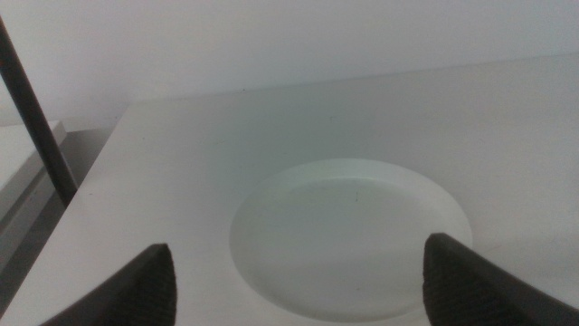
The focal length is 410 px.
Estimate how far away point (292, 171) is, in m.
0.404
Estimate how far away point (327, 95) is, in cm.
61.5
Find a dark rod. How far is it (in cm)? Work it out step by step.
Location: (33, 108)
Opposite edges: (21, 117), (40, 108)
Size in the image = √((40 − 21)² + (117 − 108)²) = 21 px
Actual size ≈ 1.9 cm
Distance from the camera = focal length × actual size ÷ size in the image = 410 × 1.9 ÷ 21 = 37.1 cm
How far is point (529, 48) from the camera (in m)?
0.595
